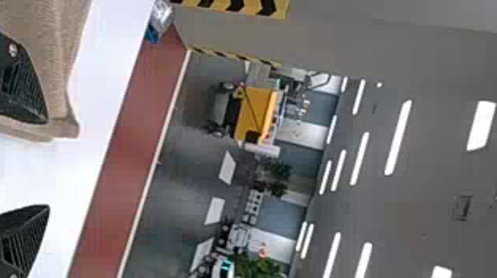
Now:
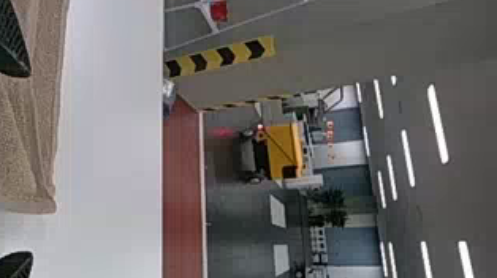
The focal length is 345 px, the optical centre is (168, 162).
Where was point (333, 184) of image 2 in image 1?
[286, 158]
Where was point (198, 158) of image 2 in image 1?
[171, 95]
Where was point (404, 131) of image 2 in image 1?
[367, 133]
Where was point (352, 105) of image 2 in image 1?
[333, 91]
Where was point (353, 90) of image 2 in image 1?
[340, 79]
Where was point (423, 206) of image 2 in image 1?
[352, 204]
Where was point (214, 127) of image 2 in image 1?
[197, 69]
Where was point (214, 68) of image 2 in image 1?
[218, 10]
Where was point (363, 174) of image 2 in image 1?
[316, 158]
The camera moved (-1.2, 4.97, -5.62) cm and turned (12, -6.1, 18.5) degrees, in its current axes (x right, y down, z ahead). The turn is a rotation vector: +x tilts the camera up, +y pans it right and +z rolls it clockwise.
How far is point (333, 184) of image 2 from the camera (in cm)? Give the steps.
Match in image 1: (286, 158)
Lens distortion: small
With the camera's turn undone = (286, 158) rotated by (-12, 6.1, -18.5) degrees = (333, 186)
Disparity in y = 186 - 184 = 2 px, too small to triangulate
Depth ~ 1402.1 cm
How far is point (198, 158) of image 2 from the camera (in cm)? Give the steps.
Match in image 1: (171, 95)
Lens distortion: small
With the camera's turn undone = (171, 95) rotated by (-12, 6.1, -18.5) degrees = (197, 163)
Disparity in y = 163 - 158 = 5 px, too small to triangulate
Depth ~ 314.7 cm
